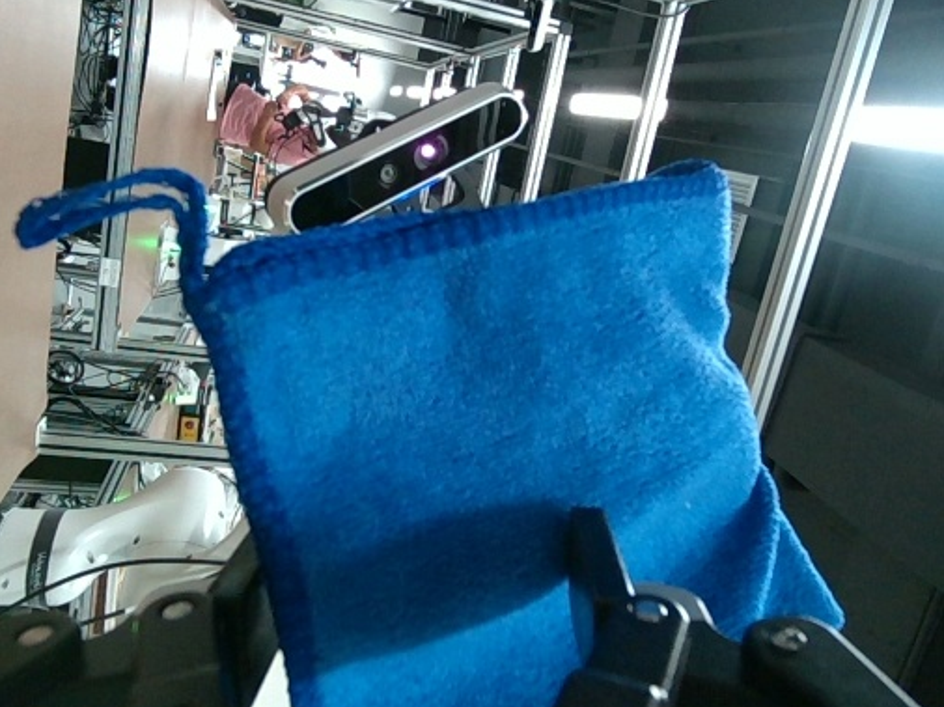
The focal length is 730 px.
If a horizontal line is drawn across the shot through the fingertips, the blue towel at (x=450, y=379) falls above it.
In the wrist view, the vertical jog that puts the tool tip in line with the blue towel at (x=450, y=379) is 4.8 cm up.
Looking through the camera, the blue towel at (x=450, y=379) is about 14.2 cm away.
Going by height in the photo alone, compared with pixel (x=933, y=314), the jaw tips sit lower.
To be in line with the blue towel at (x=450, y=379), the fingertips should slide 0.5 cm to the right.
